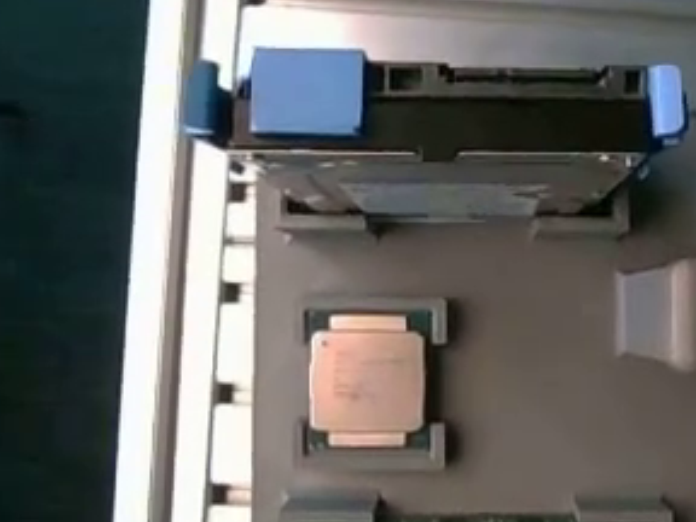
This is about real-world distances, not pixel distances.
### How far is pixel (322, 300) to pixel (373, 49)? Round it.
4 inches

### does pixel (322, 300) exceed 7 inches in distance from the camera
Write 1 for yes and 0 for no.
1

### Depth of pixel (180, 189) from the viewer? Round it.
16 inches

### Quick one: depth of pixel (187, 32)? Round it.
16 inches

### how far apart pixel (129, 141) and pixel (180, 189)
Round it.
36 inches

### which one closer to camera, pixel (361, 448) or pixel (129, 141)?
pixel (361, 448)

